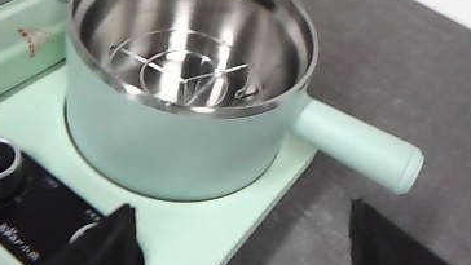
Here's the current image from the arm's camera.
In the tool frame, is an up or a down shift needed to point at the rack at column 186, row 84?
down
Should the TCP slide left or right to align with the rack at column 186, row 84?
left
